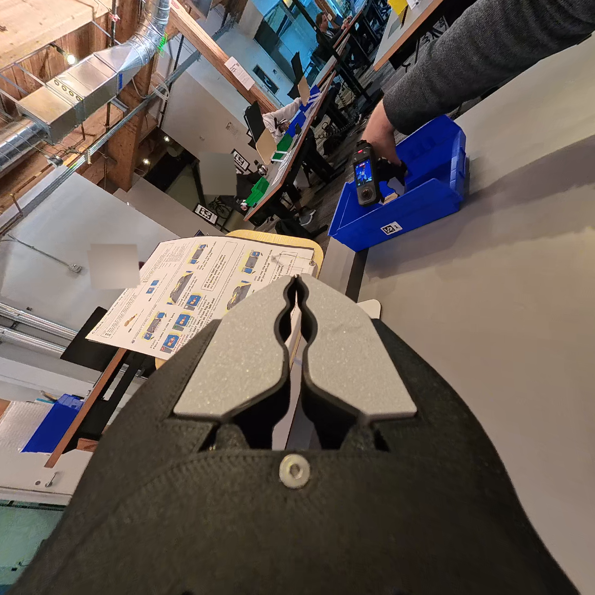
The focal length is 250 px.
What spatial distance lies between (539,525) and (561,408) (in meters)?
0.11

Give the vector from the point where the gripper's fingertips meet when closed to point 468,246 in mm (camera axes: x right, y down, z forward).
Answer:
(301, -79, 298)

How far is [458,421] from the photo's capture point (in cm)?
6.1

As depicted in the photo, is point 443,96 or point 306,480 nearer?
point 306,480

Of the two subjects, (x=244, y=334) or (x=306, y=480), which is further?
(x=244, y=334)

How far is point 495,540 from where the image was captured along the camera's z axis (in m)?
0.04

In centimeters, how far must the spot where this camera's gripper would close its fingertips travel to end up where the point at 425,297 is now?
39.2

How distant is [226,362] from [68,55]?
503.3 cm

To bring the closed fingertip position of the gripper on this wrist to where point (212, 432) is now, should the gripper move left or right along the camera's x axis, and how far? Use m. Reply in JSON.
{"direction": "left", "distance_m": 0.020}

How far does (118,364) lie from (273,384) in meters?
1.56

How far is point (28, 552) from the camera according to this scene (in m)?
3.35

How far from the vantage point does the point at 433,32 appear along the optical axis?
5.717 feet

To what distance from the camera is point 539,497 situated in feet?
0.80

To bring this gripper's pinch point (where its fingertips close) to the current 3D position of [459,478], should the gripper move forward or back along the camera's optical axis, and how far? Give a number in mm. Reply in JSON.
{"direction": "back", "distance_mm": 91}

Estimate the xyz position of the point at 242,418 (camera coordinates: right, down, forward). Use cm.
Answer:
(-1.4, 3.1, 6.4)

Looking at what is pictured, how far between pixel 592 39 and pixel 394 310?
0.61 meters

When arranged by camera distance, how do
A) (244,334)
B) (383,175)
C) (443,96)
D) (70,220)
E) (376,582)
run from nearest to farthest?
(376,582) < (244,334) < (443,96) < (383,175) < (70,220)

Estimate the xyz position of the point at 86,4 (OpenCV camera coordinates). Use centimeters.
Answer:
(-225.6, -313.8, 267.1)

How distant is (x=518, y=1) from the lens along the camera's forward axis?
0.978ft

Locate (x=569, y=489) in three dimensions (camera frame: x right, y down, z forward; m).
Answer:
(0.253, 0.178, 0.232)

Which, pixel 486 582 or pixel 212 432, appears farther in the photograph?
pixel 212 432

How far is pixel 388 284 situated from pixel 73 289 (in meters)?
4.53

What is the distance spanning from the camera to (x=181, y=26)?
340.0cm

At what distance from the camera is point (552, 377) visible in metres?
0.28

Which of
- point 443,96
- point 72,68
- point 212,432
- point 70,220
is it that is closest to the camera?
point 212,432

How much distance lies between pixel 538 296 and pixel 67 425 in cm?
172.5

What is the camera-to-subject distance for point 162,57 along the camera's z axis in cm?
484.4
